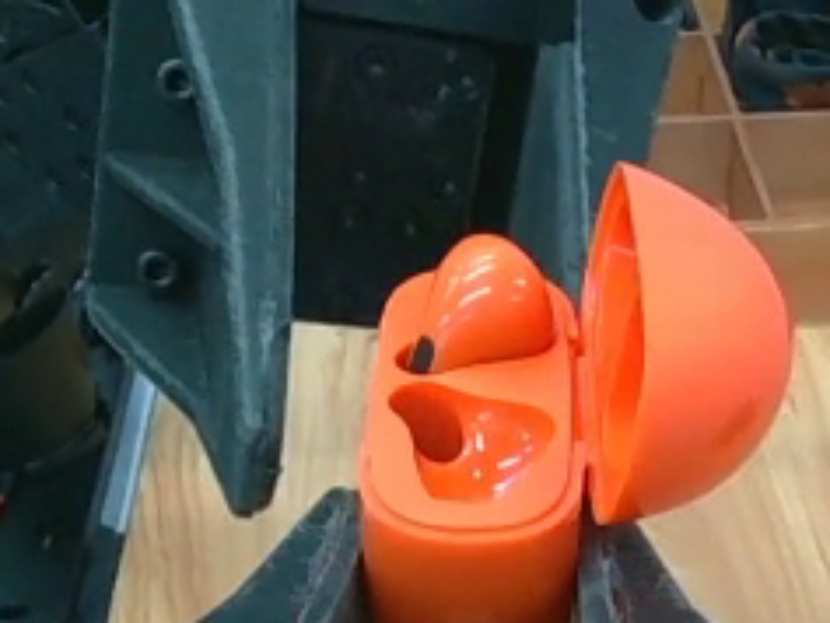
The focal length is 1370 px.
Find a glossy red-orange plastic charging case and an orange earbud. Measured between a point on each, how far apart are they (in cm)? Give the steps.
Glossy red-orange plastic charging case: at (642, 393), depth ≈ 11.2 cm
Orange earbud: at (488, 313), depth ≈ 13.4 cm
Difference across the image ≈ 1.5 cm
Depth difference = 13.4 - 11.2 = 2.2 cm
Straight-line distance = √(difference across the image² + depth difference²) = √(1.5² + 2.2²) = 2.7 cm
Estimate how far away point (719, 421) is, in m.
0.115
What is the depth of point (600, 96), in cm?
19.1
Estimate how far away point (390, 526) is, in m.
0.116
